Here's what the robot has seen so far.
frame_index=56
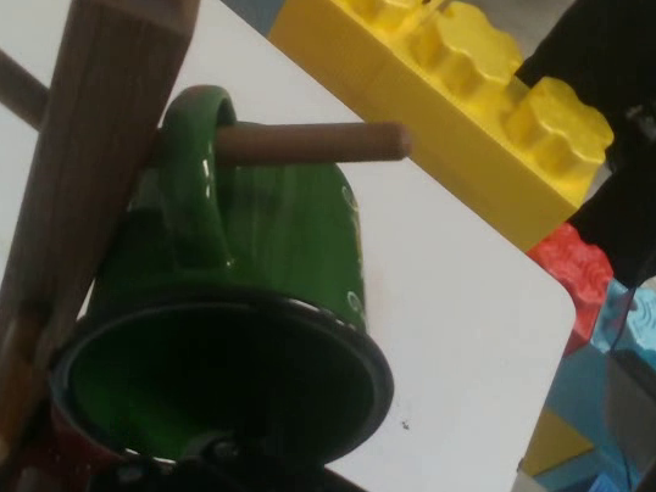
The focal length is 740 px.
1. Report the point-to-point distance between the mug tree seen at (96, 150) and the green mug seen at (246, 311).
4.9 centimeters
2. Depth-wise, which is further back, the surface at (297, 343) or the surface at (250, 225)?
the surface at (297, 343)
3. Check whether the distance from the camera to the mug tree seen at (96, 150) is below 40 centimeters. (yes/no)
yes
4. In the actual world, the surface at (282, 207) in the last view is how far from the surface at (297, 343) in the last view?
4.6 centimeters
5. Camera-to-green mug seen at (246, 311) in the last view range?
17.2 centimeters
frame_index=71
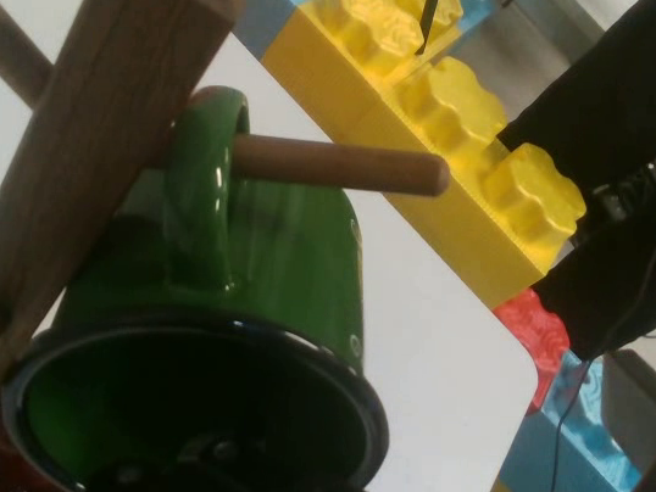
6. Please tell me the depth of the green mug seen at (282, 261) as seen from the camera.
16.9 centimeters
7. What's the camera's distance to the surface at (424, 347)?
57.3 centimeters
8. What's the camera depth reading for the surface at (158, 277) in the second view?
15.8 centimeters
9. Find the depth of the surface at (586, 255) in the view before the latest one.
105.7 centimeters
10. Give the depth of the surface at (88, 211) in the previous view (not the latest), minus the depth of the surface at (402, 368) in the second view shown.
-36.9 centimeters
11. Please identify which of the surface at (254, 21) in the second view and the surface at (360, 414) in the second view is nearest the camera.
the surface at (360, 414) in the second view
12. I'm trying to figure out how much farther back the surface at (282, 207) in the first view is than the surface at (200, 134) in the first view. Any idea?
3.0 centimeters
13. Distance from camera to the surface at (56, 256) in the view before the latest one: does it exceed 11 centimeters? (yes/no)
yes
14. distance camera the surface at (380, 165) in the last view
15.4 centimeters
